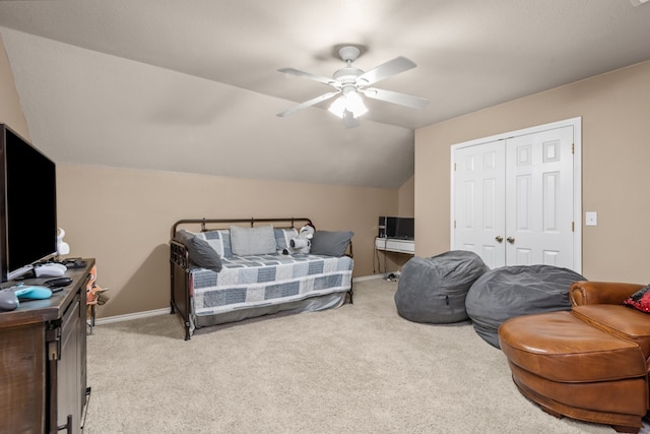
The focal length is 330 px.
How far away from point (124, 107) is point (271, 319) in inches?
97.6

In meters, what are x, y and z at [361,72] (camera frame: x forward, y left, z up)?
(2.41, -0.26, 1.04)

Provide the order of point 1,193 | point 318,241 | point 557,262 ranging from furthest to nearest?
point 318,241
point 557,262
point 1,193

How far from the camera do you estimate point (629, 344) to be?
67.4 inches

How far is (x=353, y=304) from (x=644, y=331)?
8.97 ft

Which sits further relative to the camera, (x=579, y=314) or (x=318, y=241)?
(x=318, y=241)

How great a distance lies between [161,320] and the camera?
349 cm

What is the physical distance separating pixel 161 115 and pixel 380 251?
3997 millimetres

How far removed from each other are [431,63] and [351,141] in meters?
2.01

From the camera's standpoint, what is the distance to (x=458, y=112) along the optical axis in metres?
3.99

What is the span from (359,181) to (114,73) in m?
3.64

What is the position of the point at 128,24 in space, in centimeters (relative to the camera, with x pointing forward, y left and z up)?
(217, 128, 125)

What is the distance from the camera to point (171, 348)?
109 inches

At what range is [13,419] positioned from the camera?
0.90 metres

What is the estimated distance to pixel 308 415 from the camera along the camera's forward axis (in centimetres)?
187

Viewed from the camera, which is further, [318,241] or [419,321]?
[318,241]

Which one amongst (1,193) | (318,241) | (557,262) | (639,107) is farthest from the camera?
(318,241)

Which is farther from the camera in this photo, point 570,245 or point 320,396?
point 570,245

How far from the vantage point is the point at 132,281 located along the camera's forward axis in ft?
11.8

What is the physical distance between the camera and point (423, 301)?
3.31 metres

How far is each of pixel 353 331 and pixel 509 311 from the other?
134 cm

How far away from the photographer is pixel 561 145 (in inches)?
129

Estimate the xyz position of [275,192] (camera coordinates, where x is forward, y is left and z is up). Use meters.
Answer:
(4.72, 0.70, 0.34)
